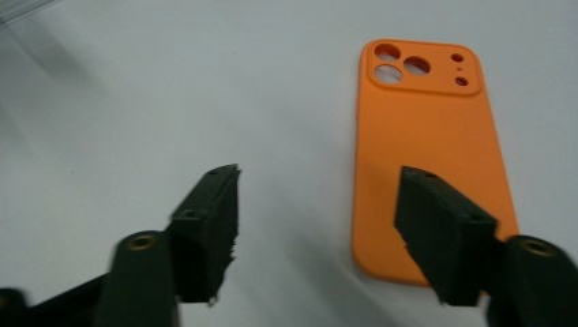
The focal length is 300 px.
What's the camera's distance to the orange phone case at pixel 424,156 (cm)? About 15.3 cm from the camera.
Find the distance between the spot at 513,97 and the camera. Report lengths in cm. Maybe 18.2 cm.
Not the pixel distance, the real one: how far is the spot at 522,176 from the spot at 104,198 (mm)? roughly 225 mm
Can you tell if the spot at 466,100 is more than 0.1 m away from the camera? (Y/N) Y.
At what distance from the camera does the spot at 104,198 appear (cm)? 16.1 cm or so.
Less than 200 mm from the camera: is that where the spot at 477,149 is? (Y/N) Y.
